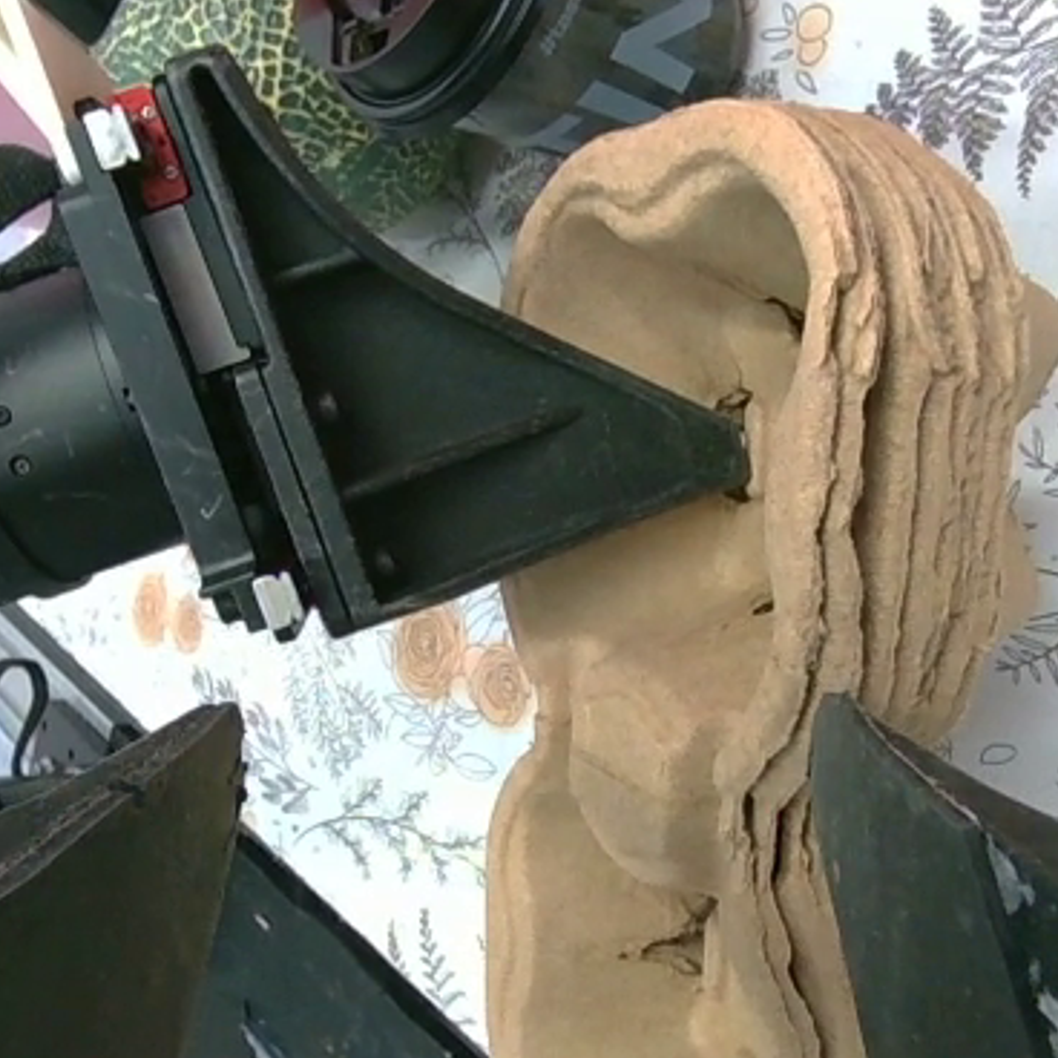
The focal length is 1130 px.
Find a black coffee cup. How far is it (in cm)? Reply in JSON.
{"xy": [518, 12], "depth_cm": 24.7}
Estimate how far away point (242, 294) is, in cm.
19.0
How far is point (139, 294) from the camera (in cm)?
18.4
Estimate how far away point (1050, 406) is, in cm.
25.0
